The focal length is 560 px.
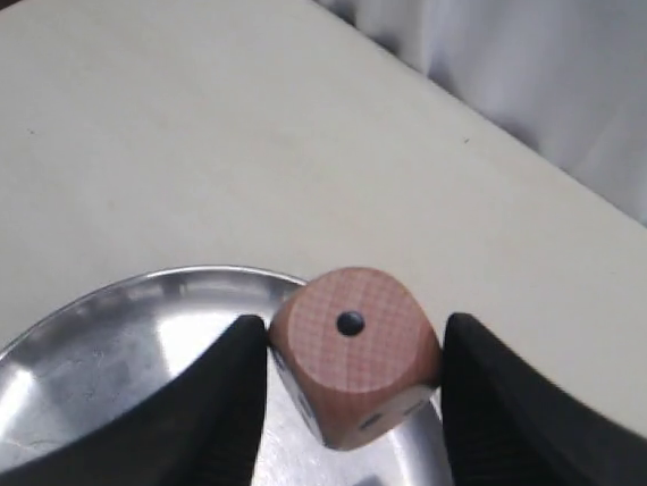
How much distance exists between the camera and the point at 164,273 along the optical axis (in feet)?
0.967

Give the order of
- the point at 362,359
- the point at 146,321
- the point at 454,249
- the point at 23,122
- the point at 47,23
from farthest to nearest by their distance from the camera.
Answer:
the point at 47,23
the point at 23,122
the point at 454,249
the point at 146,321
the point at 362,359

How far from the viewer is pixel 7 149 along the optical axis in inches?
14.09

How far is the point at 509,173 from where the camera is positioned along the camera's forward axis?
1.162ft

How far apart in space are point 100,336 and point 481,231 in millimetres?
218

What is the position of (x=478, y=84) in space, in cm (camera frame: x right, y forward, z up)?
(10.3, 36.9, 10.6)

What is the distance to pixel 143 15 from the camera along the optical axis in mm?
418

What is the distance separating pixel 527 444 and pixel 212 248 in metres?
0.271

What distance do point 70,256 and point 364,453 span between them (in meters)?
0.194

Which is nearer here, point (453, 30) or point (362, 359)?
point (362, 359)

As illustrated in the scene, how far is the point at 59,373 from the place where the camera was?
0.904 feet

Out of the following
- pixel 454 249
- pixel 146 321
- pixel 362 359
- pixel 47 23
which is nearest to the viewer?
pixel 362 359

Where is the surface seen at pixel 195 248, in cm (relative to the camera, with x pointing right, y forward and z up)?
(-7.3, 32.4, -0.3)

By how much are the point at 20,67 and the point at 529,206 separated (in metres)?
0.353

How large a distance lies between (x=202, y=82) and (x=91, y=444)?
0.348 meters

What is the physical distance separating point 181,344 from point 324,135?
16.2 centimetres

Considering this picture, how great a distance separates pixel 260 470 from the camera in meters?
0.062

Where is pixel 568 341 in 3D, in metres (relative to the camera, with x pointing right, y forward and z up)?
(0.132, 0.304, -0.053)

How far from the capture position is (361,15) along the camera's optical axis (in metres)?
0.403

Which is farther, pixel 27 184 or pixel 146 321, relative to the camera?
pixel 27 184

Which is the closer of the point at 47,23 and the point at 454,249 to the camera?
the point at 454,249

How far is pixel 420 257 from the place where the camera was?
0.326 m

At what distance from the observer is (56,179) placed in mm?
348
